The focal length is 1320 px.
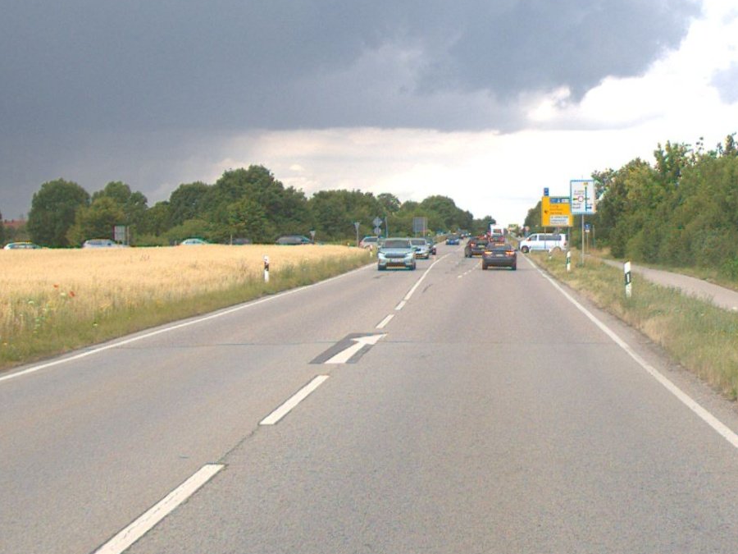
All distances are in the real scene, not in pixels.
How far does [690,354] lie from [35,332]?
1054 centimetres

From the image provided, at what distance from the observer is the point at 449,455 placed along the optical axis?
9.56 m

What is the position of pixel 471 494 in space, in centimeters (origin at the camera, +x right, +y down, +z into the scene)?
(62, 126, 805)

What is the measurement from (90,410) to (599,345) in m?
8.83

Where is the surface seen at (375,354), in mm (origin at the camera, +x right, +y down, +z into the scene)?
(101, 983, 17705)

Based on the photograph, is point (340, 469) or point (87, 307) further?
point (87, 307)

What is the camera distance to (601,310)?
28.6 m

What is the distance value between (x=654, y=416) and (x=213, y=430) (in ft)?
12.5

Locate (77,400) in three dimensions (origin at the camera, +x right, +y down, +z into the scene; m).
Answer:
(-2.87, 1.17, 13.60)

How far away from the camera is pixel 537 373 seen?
15.4m

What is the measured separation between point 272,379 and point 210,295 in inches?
787

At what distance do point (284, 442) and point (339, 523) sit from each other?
289 cm

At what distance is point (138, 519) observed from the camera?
24.7ft

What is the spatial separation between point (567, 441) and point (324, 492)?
265cm

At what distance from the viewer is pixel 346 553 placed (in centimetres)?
662

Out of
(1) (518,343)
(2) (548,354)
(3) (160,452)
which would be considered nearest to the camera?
(3) (160,452)

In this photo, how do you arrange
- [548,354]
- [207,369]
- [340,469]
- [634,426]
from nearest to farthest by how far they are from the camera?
[340,469] → [634,426] → [207,369] → [548,354]

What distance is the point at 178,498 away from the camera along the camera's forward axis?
8.11 m

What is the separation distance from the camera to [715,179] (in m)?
76.2

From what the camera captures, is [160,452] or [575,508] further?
[160,452]

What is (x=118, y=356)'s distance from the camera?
62.7 ft

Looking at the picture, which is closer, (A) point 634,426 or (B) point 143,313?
(A) point 634,426

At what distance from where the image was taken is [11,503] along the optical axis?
8.17m
